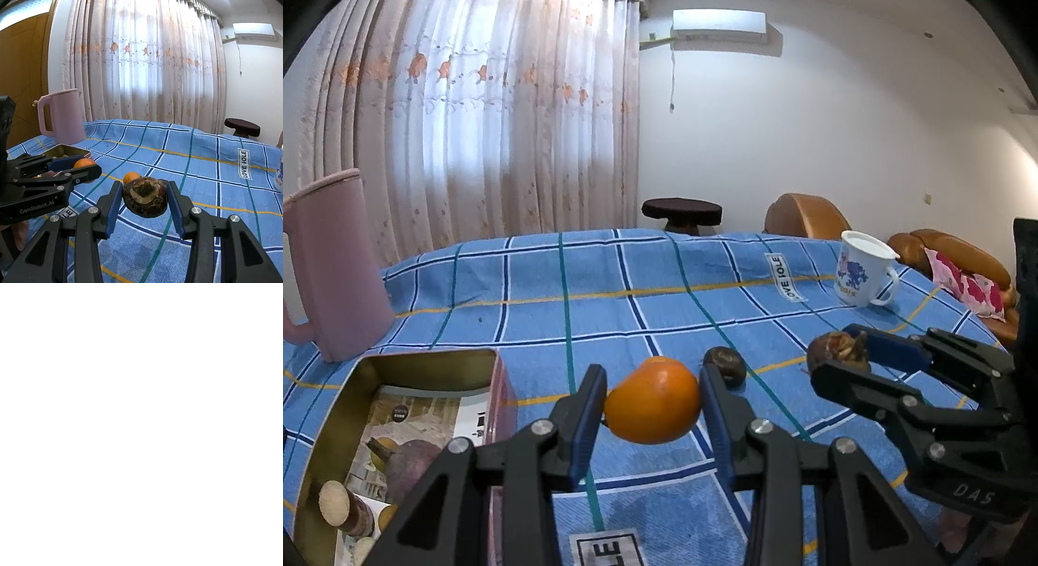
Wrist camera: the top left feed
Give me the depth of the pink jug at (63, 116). Its depth is about 43.7 cm.
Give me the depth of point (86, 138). Its depth is about 53.1 cm.
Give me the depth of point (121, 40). Its depth is about 98.5 cm.
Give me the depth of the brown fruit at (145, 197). Its depth is about 10.3 cm.
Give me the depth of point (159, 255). Its depth is about 11.8 cm.
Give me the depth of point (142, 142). Its depth is about 42.0 cm.
